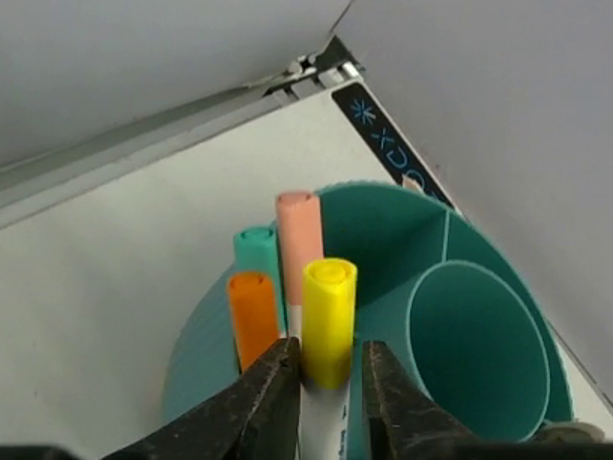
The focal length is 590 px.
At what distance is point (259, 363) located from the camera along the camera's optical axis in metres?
0.125

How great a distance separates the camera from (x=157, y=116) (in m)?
0.363

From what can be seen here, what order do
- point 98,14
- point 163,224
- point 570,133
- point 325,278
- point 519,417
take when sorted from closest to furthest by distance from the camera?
point 325,278 → point 519,417 → point 98,14 → point 163,224 → point 570,133

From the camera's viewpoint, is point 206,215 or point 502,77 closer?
point 206,215

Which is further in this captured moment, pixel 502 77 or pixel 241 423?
pixel 502 77

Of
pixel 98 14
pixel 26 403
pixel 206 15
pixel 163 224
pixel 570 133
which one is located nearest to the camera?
pixel 26 403

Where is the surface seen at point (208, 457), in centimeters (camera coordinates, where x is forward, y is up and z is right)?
(7.4, -2.9, -1.3)

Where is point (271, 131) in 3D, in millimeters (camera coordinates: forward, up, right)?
(347, 55, -19)

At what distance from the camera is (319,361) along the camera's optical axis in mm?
139

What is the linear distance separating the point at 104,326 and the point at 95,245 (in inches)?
1.47

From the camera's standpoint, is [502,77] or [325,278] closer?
[325,278]

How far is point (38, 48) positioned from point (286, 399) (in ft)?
0.651

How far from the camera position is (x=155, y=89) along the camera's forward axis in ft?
1.109

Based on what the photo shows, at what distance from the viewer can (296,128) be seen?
358 mm

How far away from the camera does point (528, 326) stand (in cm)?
19.6

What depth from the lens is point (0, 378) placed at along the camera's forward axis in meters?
0.220

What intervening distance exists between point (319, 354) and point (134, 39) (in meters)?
0.204

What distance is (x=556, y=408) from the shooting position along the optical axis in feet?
0.728

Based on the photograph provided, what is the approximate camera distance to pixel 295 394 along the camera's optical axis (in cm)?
12.0

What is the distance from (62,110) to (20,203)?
2.08 inches

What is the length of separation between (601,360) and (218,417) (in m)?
0.403

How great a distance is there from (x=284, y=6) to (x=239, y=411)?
0.303m

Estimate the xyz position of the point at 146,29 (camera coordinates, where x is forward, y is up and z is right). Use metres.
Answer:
(0.284, 0.091, -0.072)
